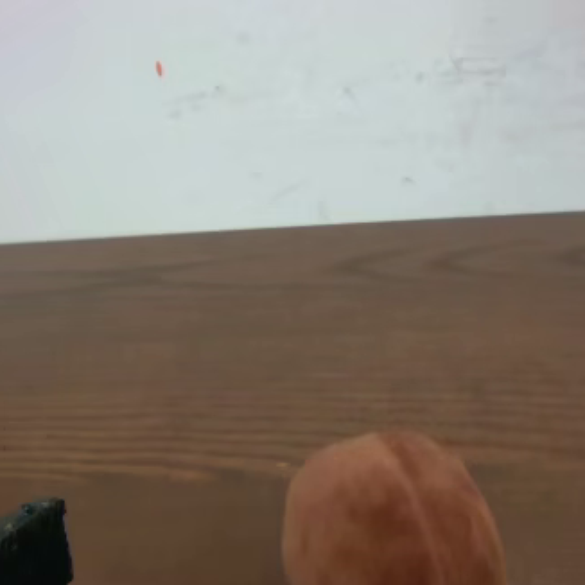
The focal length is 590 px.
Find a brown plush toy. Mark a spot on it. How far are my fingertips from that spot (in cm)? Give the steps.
Where the fingertips would meet: pixel (332, 530), depth ≈ 9.5 cm
Brown plush toy: pixel (392, 544), depth ≈ 19.5 cm
Ahead = object depth − fingertip depth = 19.5 − 9.5 = 10.0 cm
Right of the fingertips ≈ 1.9 cm
Down from the fingertips ≈ 4.0 cm
Distance = √(ahead² + right² + down²) = √(10.0² + 1.9² + 4.0²) = 10.9 cm
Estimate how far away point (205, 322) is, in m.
0.47
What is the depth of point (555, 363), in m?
0.39
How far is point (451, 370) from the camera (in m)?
0.40
